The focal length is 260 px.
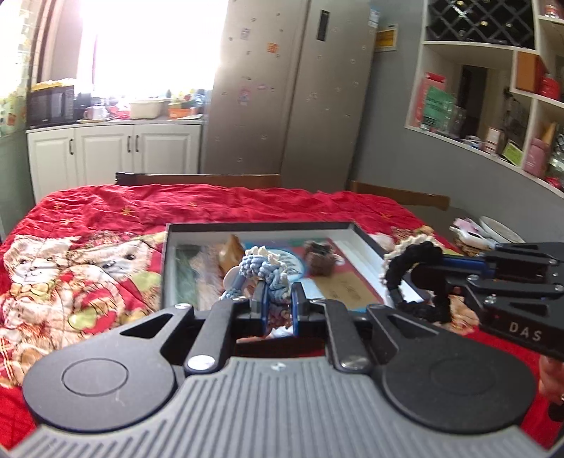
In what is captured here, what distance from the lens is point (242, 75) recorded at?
118.2 centimetres

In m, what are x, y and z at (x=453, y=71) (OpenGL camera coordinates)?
(1.051, 0.919, -1.120)

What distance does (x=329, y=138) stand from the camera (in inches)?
58.92

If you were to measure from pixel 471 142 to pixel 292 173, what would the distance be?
39.85 inches

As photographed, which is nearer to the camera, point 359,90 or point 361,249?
point 361,249

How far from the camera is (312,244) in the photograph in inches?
14.97

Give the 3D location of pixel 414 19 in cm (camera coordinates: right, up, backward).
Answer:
(78.7, 118.9, -102.1)

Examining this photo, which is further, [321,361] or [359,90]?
[359,90]

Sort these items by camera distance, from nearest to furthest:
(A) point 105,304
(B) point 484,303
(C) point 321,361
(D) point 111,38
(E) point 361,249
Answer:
(C) point 321,361, (B) point 484,303, (A) point 105,304, (E) point 361,249, (D) point 111,38

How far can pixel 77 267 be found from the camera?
286 mm

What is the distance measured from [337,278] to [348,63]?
1.422 m

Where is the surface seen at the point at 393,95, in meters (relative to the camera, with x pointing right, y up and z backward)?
(0.670, 0.755, -1.305)

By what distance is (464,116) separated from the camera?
101.4cm

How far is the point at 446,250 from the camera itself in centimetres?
49.8

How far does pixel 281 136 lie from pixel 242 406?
4.784ft

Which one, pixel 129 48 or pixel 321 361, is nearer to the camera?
pixel 321 361

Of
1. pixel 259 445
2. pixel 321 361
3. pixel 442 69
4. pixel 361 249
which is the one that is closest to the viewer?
pixel 259 445

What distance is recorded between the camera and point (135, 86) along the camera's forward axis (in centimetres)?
164.9

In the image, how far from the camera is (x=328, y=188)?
1.645 metres

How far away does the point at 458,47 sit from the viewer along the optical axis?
2.753ft

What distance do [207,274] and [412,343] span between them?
29.6 centimetres

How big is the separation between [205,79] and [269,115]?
870 millimetres

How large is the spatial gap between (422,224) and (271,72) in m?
1.086
